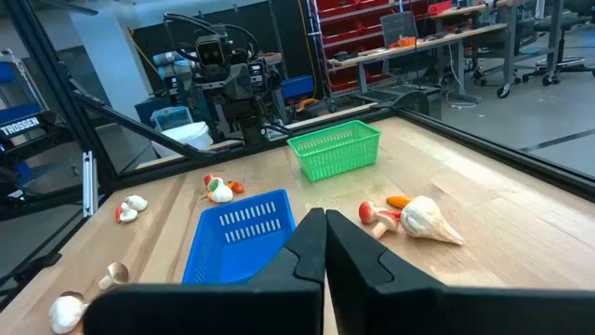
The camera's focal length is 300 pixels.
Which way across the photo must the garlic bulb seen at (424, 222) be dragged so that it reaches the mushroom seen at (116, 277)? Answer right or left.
Left.
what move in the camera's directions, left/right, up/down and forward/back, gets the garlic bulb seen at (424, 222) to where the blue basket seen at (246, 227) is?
20.3 centimeters left; 2.0 centimeters down; 8.2 centimeters forward.
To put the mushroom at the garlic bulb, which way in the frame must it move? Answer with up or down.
Up.
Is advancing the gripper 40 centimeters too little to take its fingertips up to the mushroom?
No.
